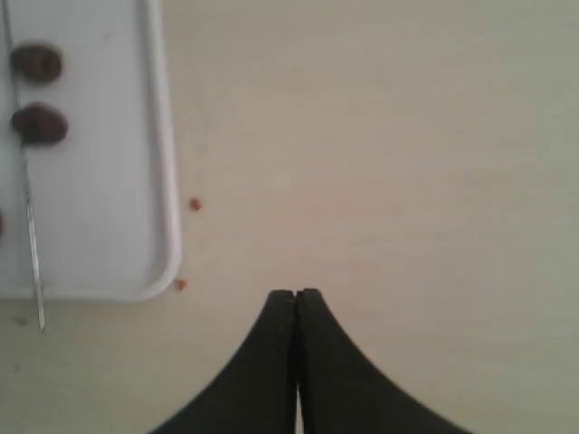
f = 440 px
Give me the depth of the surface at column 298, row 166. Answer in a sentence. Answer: Looking through the camera, the surface at column 298, row 166 is about 0.254 m away.
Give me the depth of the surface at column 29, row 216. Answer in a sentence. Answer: Looking through the camera, the surface at column 29, row 216 is about 0.295 m away.
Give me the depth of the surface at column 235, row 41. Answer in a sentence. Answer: Looking through the camera, the surface at column 235, row 41 is about 0.269 m away.
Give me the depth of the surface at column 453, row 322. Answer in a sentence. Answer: Looking through the camera, the surface at column 453, row 322 is about 0.233 m away.
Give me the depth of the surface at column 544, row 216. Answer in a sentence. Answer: Looking through the camera, the surface at column 544, row 216 is about 0.224 m away.
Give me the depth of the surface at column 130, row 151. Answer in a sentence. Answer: Looking through the camera, the surface at column 130, row 151 is about 0.279 m away.
